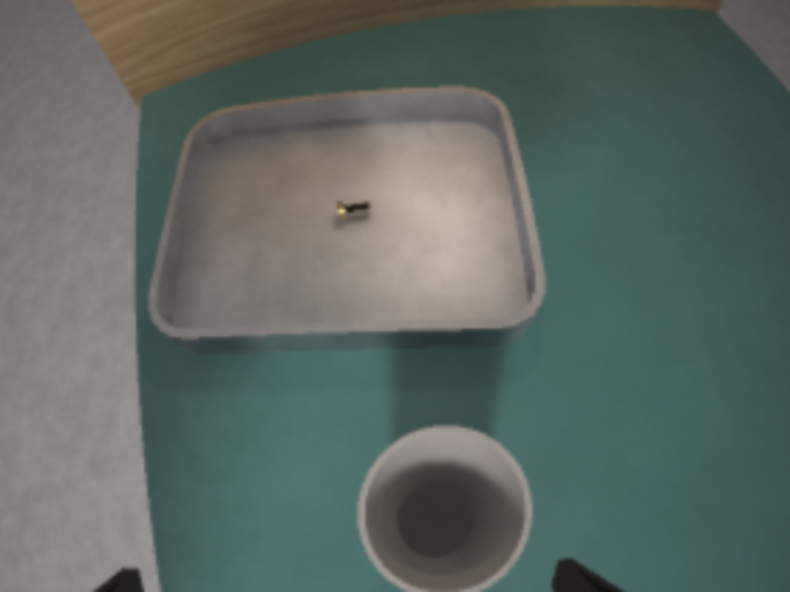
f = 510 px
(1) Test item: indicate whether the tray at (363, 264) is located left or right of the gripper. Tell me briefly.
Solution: My answer: right.
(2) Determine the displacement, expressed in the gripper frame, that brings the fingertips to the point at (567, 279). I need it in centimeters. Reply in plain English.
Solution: 18.2 centimeters to the right, 5.7 centimeters up and 25.1 centimeters forward, gripper frame.
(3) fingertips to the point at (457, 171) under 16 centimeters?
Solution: no
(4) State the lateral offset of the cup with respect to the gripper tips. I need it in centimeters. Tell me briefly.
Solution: About 7.3 centimeters to the right, I think.
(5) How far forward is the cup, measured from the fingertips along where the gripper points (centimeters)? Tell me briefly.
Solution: Approx. 17.0 centimeters.
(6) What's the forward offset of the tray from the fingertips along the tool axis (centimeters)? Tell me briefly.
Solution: About 28.5 centimeters along the axis.
